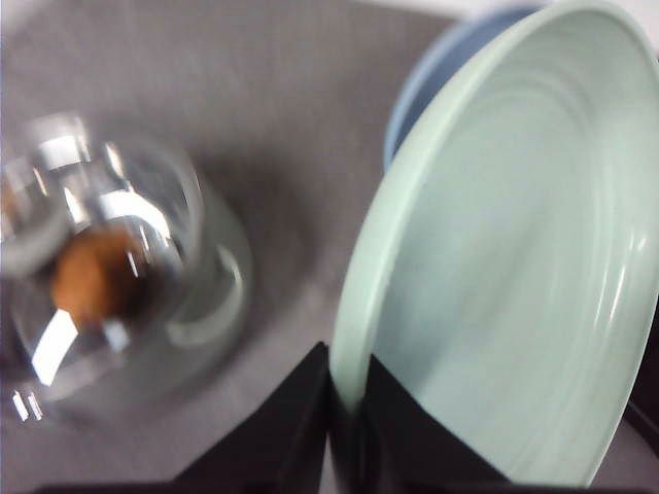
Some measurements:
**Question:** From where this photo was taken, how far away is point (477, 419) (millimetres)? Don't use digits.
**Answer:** one hundred eighty-four millimetres

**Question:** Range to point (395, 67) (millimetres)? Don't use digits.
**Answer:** five hundred seventy-three millimetres

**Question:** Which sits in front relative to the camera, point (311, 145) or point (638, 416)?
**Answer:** point (638, 416)

